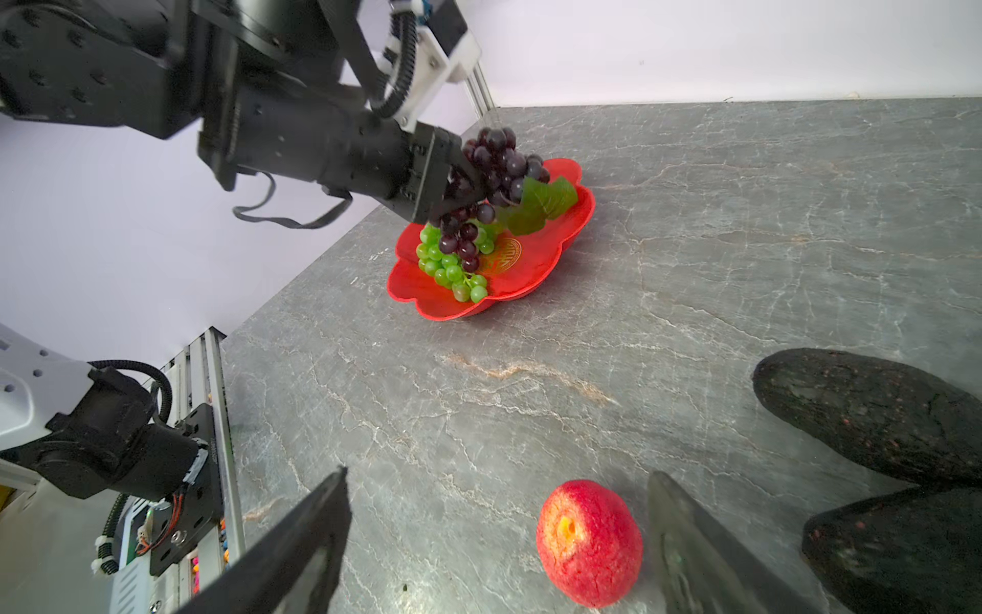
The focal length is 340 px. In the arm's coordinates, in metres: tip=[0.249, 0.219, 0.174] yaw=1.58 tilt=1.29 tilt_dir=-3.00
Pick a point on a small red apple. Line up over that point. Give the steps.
Small red apple: pixel (588, 533)
Going straight down, the gripper lands at: (583, 569)
Offset right in the image ≈ 0.005 m
Offset up in the image ≈ 0.013 m
Image right, in the arm's axes = (cos(yaw), sin(yaw)) = (cos(1.58), sin(1.58)) = (-0.009, 1.000)
Image up, in the arm's axes = (-sin(yaw), cos(yaw)) = (-1.000, -0.009)
Move = offset right × image right + offset up × image up = 0.005 × (-0.009, 1.000) + 0.013 × (-1.000, -0.009) = (-0.013, 0.005) m
Goal = tip + move = (0.249, 0.219) + (-0.013, 0.005) = (0.236, 0.224) m
Length of the move = √((-0.013)² + 0.005²) = 0.014 m
Lined up before moving (within 0.02 m)? 0.014 < 0.02, so yes
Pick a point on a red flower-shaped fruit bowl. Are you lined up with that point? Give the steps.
Red flower-shaped fruit bowl: pixel (523, 259)
Going straight down, the gripper lands at: (583, 569)
Offset right in the image ≈ -0.027 m
Offset up in the image ≈ 0.285 m
Image right, in the arm's axes = (cos(yaw), sin(yaw)) = (cos(1.58), sin(1.58)) = (-0.009, 1.000)
Image up, in the arm's axes = (-sin(yaw), cos(yaw)) = (-1.000, -0.009)
Move = offset right × image right + offset up × image up = -0.027 × (-0.009, 1.000) + 0.285 × (-1.000, -0.009) = (-0.285, -0.030) m
Goal = tip + move = (0.249, 0.219) + (-0.285, -0.030) = (-0.036, 0.189) m
Length of the move = √((-0.285)² + (-0.030)²) = 0.287 m
Lined up (within 0.02 m)? 0.287 ≥ 0.02, so no
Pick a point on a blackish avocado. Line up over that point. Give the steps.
Blackish avocado: pixel (891, 416)
Going straight down, the gripper lands at: (583, 569)
Offset right in the image ≈ 0.153 m
Offset up in the image ≈ 0.044 m
Image right, in the arm's axes = (cos(yaw), sin(yaw)) = (cos(1.58), sin(1.58)) = (-0.009, 1.000)
Image up, in the arm's axes = (-sin(yaw), cos(yaw)) = (-1.000, -0.009)
Move = offset right × image right + offset up × image up = 0.153 × (-0.009, 1.000) + 0.044 × (-1.000, -0.009) = (-0.045, 0.153) m
Goal = tip + move = (0.249, 0.219) + (-0.045, 0.153) = (0.204, 0.372) m
Length of the move = √((-0.045)² + 0.153²) = 0.159 m
Lined up before moving (within 0.02 m)? 0.159 ≥ 0.02, so no
